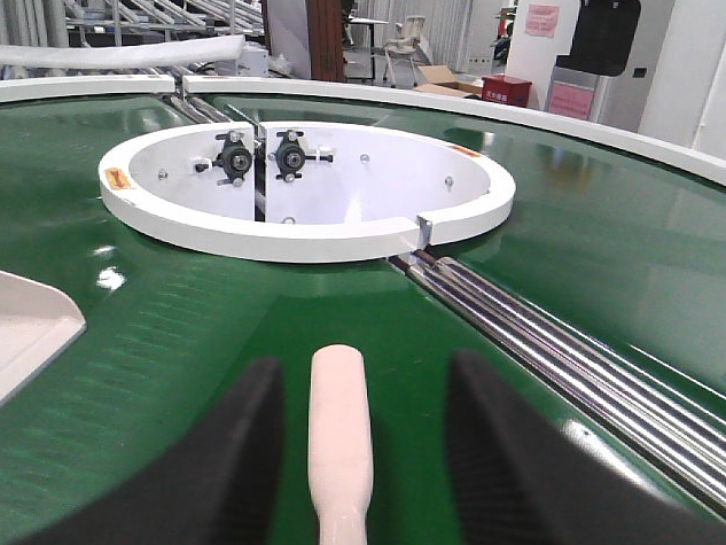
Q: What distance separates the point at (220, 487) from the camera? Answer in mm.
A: Approx. 73 mm
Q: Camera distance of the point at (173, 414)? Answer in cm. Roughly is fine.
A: Approx. 43 cm
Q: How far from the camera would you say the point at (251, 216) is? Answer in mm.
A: Approx. 1167 mm
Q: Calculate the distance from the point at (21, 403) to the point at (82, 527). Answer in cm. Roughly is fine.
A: Approx. 43 cm
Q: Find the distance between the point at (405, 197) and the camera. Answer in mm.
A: Approx. 1149 mm
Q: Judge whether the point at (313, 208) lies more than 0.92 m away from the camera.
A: Yep
